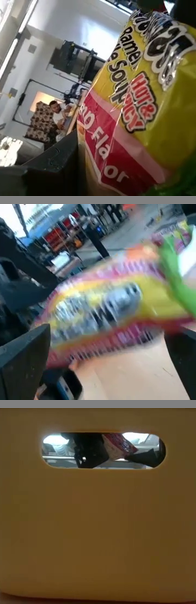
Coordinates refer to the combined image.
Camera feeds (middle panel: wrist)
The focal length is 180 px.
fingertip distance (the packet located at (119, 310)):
2.0 cm
